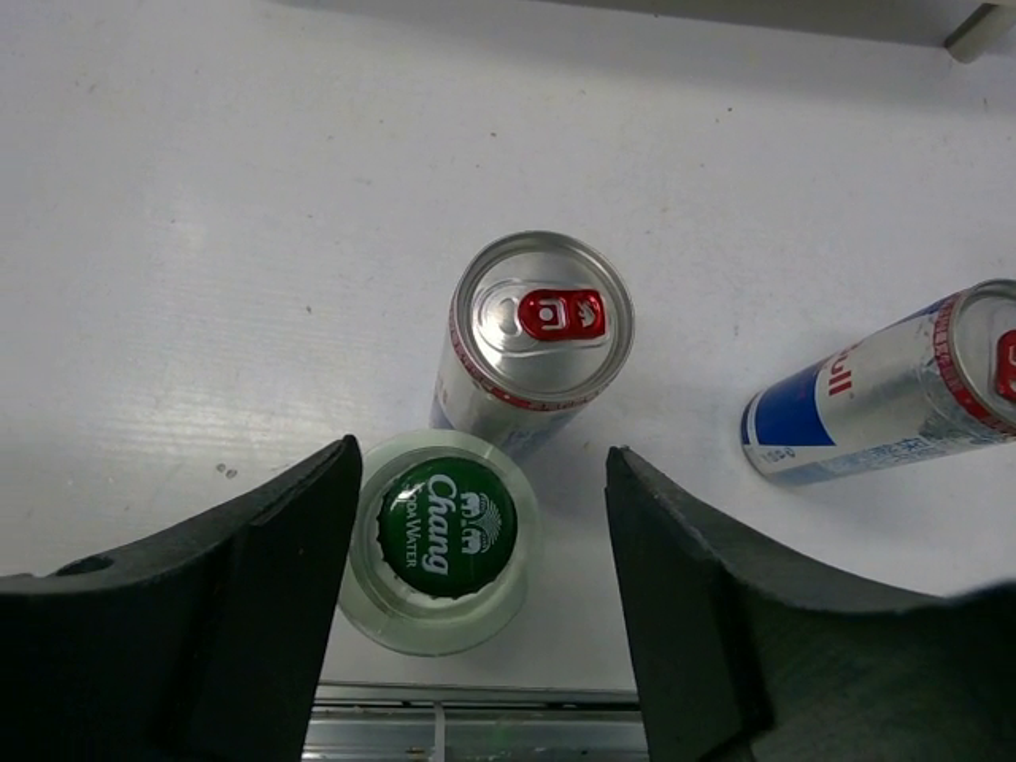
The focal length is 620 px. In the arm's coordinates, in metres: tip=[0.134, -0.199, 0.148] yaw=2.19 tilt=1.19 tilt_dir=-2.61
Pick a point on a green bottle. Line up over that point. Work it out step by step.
Green bottle: pixel (446, 535)
Going straight down, the gripper lands at: (473, 466)
Offset right in the picture ≈ -0.010 m
Offset up in the picture ≈ -0.020 m
Picture right, in the arm's axes = (cos(yaw), sin(yaw)) = (cos(2.19), sin(2.19)) = (-0.580, 0.814)
Picture up, in the arm's axes = (-sin(yaw), cos(yaw)) = (-0.814, -0.580)
Move = offset right * picture right + offset up * picture up = -0.010 * (-0.580, 0.814) + (-0.020) * (-0.814, -0.580) = (0.022, 0.003) m
Target = tip + move = (0.134, -0.199) + (0.022, 0.003) = (0.156, -0.196) m
Distance to move = sqrt(0.022^2 + 0.003^2) = 0.022 m
Lined up to begin with (within 0.02 m)? 0.022 >= 0.02, so no
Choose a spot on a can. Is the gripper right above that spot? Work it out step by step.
Can: pixel (923, 389)
Going straight down, the gripper lands at: (473, 466)
Offset right in the picture ≈ 0.149 m
Offset up in the picture ≈ 0.034 m
Picture right, in the arm's axes = (cos(yaw), sin(yaw)) = (cos(2.19), sin(2.19)) = (-0.580, 0.814)
Picture up, in the arm's axes = (-sin(yaw), cos(yaw)) = (-0.814, -0.580)
Move = offset right * picture right + offset up * picture up = 0.149 * (-0.580, 0.814) + 0.034 * (-0.814, -0.580) = (-0.114, 0.102) m
Target = tip + move = (0.134, -0.199) + (-0.114, 0.102) = (0.020, -0.097) m
Distance to move = sqrt((-0.114)^2 + 0.102^2) = 0.153 m
Lined up (within 0.02 m)? 0.153 >= 0.02, so no
